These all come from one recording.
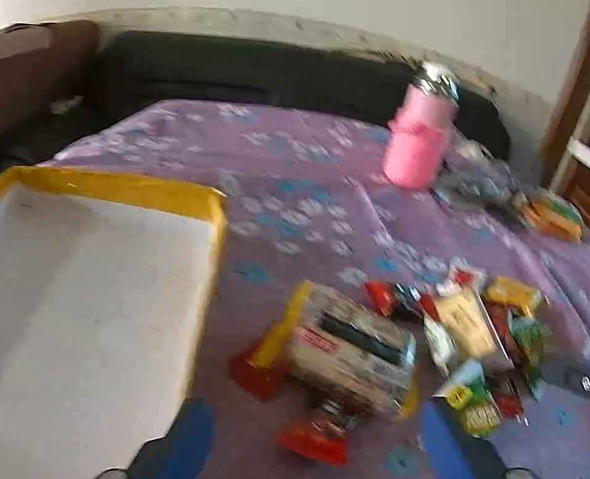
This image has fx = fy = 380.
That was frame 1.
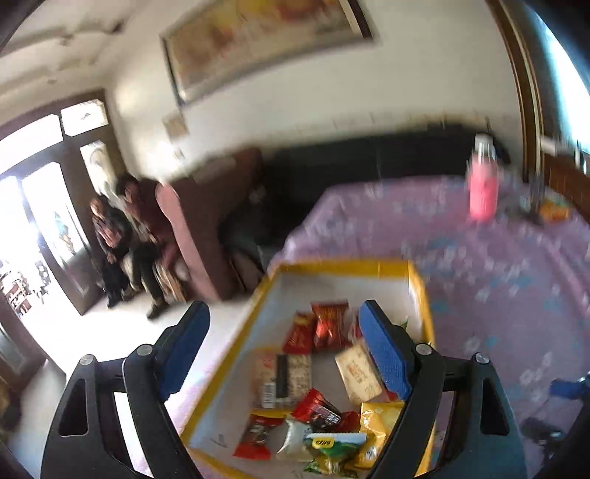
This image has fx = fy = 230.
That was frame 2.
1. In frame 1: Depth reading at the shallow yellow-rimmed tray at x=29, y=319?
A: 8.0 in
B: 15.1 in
A
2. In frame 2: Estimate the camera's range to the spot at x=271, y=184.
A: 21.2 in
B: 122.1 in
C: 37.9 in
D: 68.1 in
D
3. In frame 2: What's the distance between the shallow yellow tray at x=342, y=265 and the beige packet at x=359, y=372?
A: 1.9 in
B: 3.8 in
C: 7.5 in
C
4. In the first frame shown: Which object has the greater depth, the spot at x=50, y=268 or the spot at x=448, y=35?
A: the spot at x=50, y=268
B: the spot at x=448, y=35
B
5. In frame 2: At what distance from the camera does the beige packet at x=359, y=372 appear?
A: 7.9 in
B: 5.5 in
A
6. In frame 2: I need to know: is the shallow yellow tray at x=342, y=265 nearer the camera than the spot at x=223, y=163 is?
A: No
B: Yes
B
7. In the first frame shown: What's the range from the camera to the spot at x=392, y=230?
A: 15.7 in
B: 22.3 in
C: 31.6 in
A
